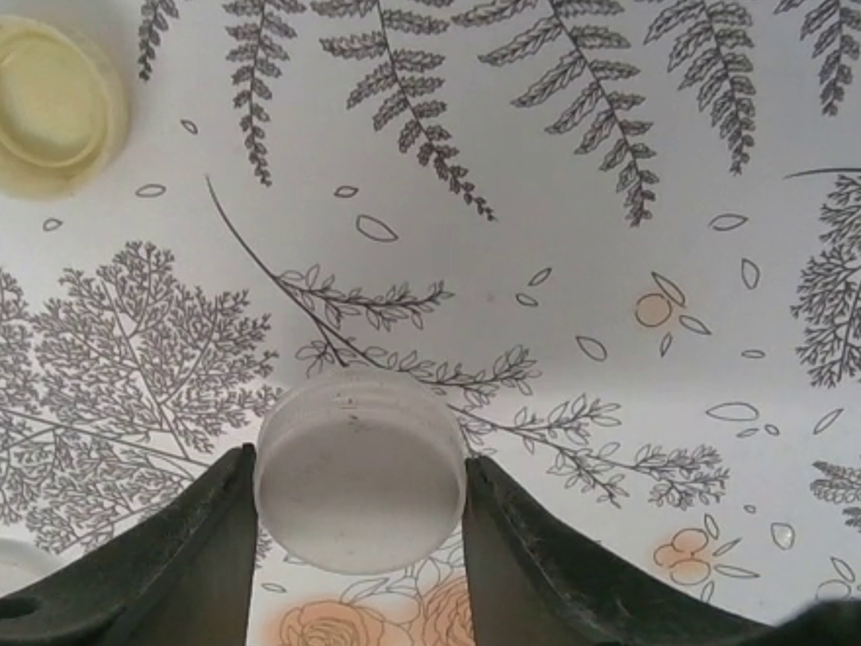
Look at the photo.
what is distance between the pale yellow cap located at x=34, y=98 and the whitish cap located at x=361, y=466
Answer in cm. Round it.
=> Roughly 9 centimeters
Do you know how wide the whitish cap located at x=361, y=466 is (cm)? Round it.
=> Roughly 4 centimeters
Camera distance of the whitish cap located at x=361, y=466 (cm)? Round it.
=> Roughly 13 centimeters
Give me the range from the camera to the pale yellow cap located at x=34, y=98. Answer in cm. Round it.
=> Roughly 14 centimeters
